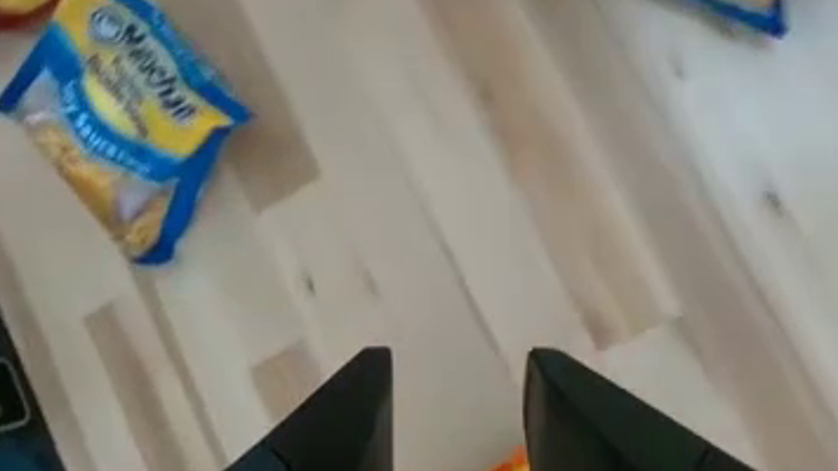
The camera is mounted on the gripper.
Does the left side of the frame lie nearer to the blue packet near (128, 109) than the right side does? Yes
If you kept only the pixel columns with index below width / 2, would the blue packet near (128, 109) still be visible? Yes
